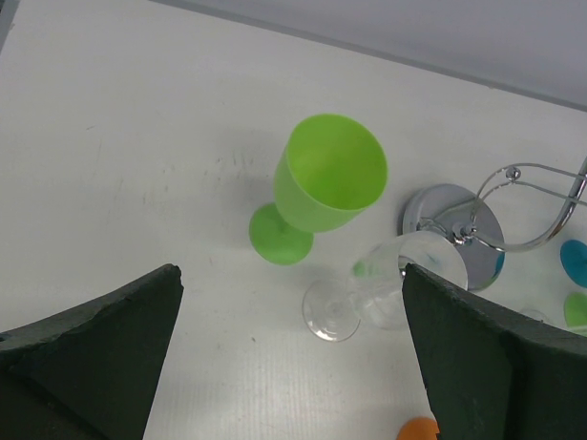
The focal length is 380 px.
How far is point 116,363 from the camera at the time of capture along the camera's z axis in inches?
3.75

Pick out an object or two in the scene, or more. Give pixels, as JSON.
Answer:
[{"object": "clear glass", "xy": [387, 291]}, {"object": "green glass", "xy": [325, 180]}]

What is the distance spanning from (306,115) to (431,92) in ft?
0.764

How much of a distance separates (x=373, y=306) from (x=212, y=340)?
0.171m

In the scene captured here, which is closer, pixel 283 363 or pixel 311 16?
pixel 283 363

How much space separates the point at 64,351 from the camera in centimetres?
7.4

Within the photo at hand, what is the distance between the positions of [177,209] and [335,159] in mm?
181

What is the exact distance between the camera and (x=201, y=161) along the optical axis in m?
0.431

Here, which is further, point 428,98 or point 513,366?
point 428,98

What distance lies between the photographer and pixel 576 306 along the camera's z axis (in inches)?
20.33

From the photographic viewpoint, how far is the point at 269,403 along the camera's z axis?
1.169 feet

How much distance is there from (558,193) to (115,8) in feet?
2.319

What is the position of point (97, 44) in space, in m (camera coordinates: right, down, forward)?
(-0.236, -0.211, 0.449)

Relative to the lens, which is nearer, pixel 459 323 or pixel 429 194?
pixel 459 323

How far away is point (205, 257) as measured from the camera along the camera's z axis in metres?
0.391

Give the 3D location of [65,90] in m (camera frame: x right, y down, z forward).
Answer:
(-0.254, -0.144, 0.415)

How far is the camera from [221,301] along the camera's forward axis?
1.245ft

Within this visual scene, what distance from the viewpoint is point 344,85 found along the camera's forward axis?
0.544 metres
